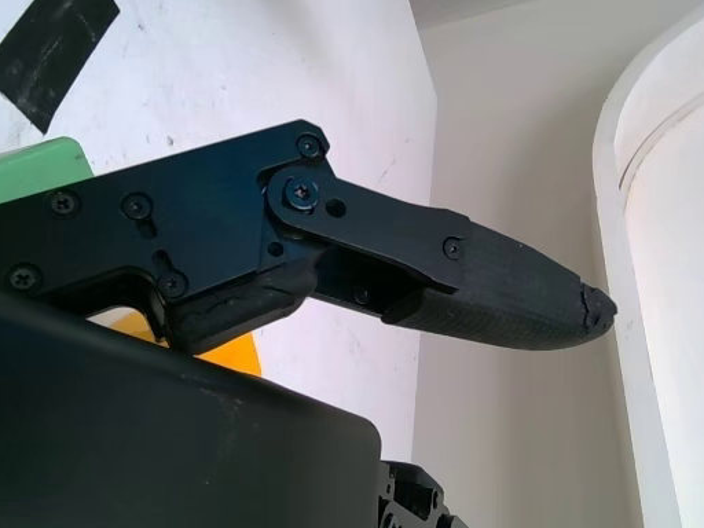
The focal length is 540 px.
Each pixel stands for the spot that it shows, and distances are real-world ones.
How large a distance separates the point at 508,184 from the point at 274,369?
87.1 cm

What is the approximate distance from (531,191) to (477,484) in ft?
2.019

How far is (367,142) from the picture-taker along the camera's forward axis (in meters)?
0.615

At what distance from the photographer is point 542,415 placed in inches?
29.00

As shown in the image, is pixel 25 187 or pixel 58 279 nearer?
pixel 58 279

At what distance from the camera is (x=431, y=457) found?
2.442 ft

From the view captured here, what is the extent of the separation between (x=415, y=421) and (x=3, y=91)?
2.238 feet

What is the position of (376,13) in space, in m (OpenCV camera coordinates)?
(0.030, -0.313, 0.687)

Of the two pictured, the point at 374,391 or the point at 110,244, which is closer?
the point at 110,244

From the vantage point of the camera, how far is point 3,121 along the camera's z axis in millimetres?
201

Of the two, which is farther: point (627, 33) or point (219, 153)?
point (627, 33)

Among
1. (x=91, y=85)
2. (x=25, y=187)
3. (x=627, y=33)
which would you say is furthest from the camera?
(x=627, y=33)

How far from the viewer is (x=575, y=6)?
1.437m

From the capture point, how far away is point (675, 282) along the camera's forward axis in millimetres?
872

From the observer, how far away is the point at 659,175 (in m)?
1.017

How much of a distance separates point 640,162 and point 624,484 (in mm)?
647

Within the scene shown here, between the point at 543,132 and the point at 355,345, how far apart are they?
0.846 m

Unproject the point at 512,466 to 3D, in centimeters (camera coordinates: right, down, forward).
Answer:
(21.3, 27.0, 71.1)

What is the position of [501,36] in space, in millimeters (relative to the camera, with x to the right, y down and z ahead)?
(394, -602, 1461)

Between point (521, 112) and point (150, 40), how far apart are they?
1103 millimetres

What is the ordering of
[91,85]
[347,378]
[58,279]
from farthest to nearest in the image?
1. [347,378]
2. [91,85]
3. [58,279]

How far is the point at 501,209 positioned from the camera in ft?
3.586

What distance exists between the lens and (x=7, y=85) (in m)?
0.204
